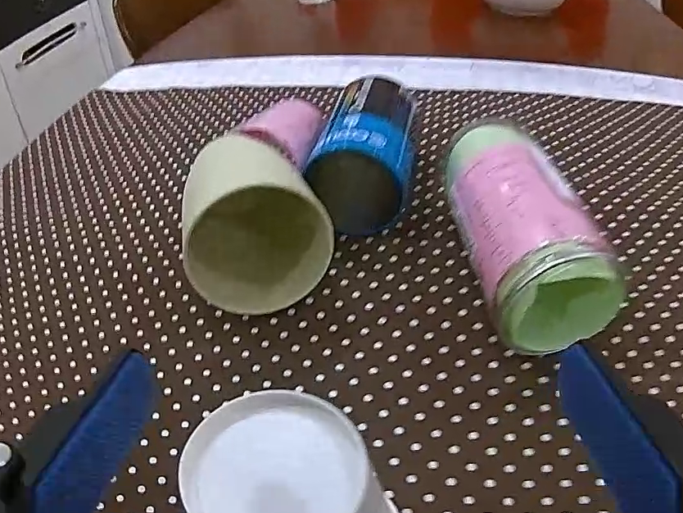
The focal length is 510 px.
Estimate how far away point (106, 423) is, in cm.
8.5
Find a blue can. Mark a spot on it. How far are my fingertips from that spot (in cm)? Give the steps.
Where the fingertips would meet: at (360, 344), depth ≈ 12.9 cm
Blue can: at (366, 175), depth ≈ 30.1 cm
Forward = object depth - fingertip depth = 30.1 - 12.9 = 17.2 cm
Right of the fingertips ≈ 0.5 cm
Down from the fingertips ≈ -5.4 cm
Distance = √(forward² + right² + down²) = √(17.2² + 0.5² + (-5.4)²) = 18.0 cm
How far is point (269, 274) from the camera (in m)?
0.290
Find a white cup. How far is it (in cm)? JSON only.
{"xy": [292, 507], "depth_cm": 11.2}
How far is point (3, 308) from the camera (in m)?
0.288
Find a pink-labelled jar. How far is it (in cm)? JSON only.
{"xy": [530, 237], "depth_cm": 22.3}
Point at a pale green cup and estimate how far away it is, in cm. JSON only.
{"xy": [255, 237], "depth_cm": 30.4}
